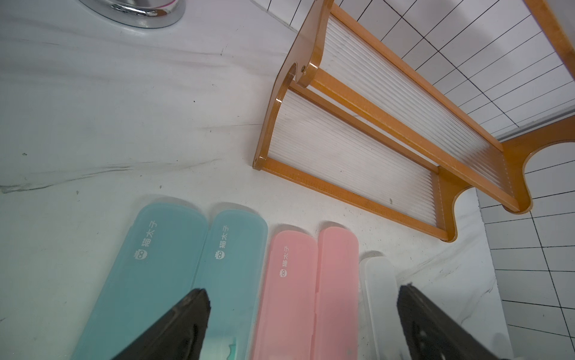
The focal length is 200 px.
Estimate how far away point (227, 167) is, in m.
0.295
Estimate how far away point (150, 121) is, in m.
0.263
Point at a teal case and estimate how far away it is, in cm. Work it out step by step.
Position in the image: (228, 275)
Endpoints: (194, 281), (258, 289)
Span in the image = sqrt((258 - 194)**2 + (289 - 281)**2) = 64 px
Physical span ~ 7.5 cm
Depth = focal length * physical span / span in the image = 200 * 7.5 / 64 = 23.4 cm
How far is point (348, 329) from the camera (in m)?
0.301
